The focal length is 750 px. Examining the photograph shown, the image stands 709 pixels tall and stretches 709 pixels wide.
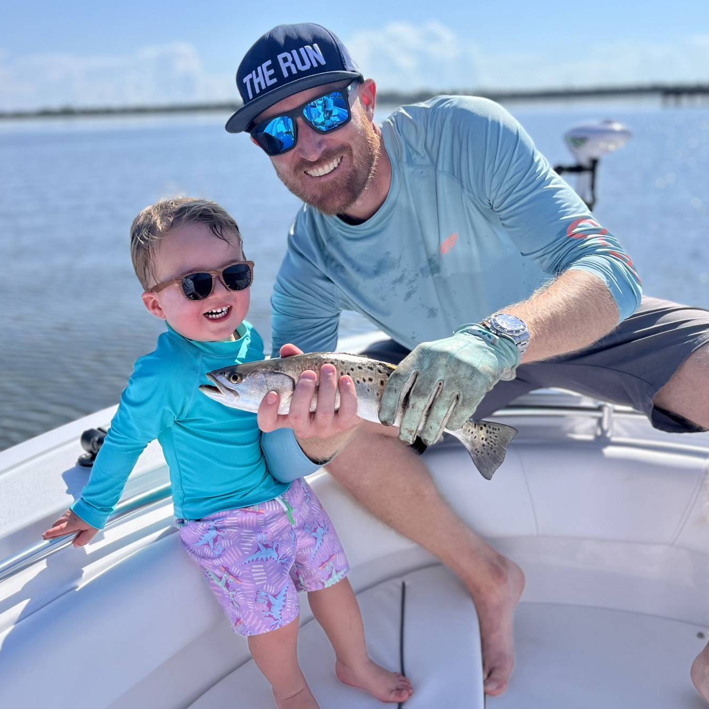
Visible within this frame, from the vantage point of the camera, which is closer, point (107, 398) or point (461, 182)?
point (461, 182)

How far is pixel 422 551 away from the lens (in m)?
2.85

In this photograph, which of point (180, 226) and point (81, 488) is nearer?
point (180, 226)

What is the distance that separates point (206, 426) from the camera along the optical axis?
2.14 meters

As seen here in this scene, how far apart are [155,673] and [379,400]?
1.07 meters

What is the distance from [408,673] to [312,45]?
2.01m

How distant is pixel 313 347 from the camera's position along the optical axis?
9.06 feet

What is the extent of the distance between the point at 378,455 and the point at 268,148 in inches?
43.7

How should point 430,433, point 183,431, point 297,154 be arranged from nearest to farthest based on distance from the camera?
point 430,433 → point 183,431 → point 297,154

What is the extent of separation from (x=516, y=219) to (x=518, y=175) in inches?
5.7

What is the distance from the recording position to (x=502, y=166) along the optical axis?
2505 millimetres

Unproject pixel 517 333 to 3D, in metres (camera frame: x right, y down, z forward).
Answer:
(0.42, -0.05, 1.93)

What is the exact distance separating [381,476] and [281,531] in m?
0.52

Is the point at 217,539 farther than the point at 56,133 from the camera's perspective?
No

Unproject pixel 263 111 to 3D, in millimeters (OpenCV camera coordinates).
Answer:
(-301, -801, 2476)

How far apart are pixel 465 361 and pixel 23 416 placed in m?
6.29

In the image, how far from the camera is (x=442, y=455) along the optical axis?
109 inches

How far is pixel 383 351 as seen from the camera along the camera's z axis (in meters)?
3.01

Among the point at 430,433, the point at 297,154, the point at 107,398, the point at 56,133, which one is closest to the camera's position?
the point at 430,433

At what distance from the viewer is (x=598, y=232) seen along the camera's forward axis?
236 cm

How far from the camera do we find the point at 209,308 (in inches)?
81.4

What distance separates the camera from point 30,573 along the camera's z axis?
6.64 feet

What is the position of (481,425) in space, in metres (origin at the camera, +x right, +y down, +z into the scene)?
(0.35, 0.19, 2.06)
